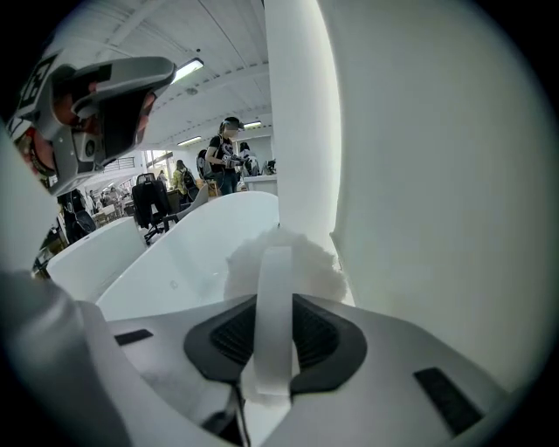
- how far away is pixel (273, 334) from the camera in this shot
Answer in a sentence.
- In this image, the depth of pixel (273, 334) is roughly 85 millimetres.
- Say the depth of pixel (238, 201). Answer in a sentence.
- From where the picture was taken, pixel (238, 201) is about 1017 millimetres away.
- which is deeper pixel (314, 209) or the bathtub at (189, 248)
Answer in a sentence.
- Checking pixel (314, 209) against the bathtub at (189, 248), the farther from the camera turns out to be the bathtub at (189, 248).
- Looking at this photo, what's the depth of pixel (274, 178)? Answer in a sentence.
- The distance from the camera to pixel (274, 178) comes out to 1385 millimetres.
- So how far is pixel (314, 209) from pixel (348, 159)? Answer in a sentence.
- The estimated distance from pixel (348, 159) to pixel (314, 209) is 162 millimetres.
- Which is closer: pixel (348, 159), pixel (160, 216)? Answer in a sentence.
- In the comparison between pixel (348, 159) and pixel (160, 216), the closer to the camera is pixel (348, 159).
